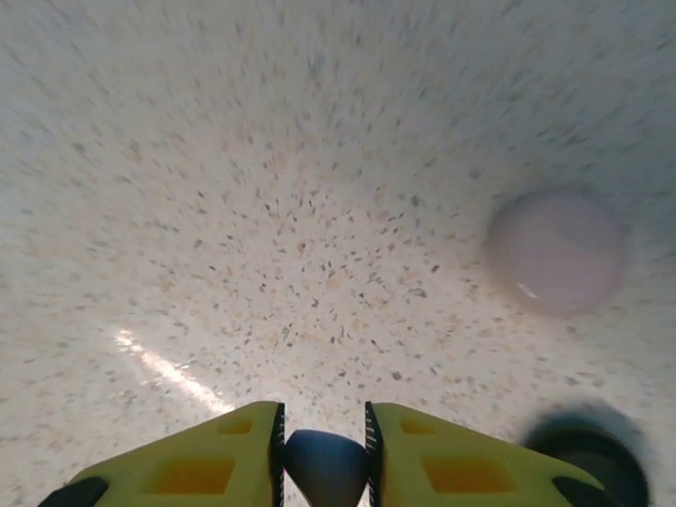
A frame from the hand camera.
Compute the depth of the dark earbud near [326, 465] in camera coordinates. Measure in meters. 0.085
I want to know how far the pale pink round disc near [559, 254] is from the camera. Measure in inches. 7.2
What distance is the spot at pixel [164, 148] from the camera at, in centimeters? 21.6
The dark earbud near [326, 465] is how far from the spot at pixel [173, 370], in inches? 6.0
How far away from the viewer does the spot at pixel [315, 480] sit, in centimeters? 8.5
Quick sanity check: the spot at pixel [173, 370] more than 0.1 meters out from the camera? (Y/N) Y
